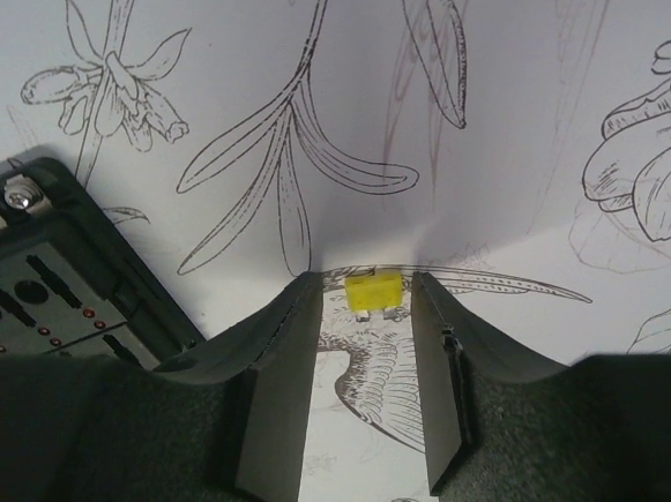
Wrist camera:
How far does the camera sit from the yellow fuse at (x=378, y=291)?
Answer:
Roughly 153 millimeters.
